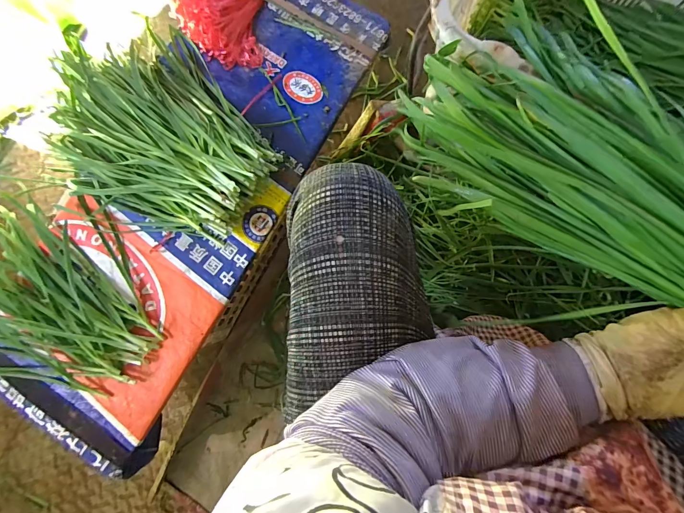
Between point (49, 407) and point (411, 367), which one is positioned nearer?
point (411, 367)

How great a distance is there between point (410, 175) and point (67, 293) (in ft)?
2.02

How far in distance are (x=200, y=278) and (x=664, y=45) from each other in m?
0.90

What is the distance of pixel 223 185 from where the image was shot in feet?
1.40

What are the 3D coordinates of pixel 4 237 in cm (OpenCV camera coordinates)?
(-52.9, -3.0, 51.9)

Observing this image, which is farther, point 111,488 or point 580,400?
point 111,488

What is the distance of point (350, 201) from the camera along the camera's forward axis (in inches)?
10.15

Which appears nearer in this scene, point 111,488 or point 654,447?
point 654,447

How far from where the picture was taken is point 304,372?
0.931 ft

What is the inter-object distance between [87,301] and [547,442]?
57.9 centimetres

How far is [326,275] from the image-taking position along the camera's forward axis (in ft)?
0.88

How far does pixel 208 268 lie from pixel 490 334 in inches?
16.00

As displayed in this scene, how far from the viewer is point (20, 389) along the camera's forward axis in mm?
495

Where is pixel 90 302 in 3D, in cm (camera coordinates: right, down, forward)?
(-36.7, 6.8, 48.3)

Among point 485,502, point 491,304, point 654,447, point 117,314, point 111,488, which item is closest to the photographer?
point 485,502

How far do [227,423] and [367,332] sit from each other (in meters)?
0.58

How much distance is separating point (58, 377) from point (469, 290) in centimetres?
64.5

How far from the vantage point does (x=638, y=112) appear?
0.959ft

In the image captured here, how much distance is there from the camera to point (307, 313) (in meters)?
0.28

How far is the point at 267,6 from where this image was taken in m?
0.53

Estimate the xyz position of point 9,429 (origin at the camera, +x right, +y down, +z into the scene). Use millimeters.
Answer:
(-732, 382, 728)

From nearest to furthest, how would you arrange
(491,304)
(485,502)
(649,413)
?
(485,502), (649,413), (491,304)

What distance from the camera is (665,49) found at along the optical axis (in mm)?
595
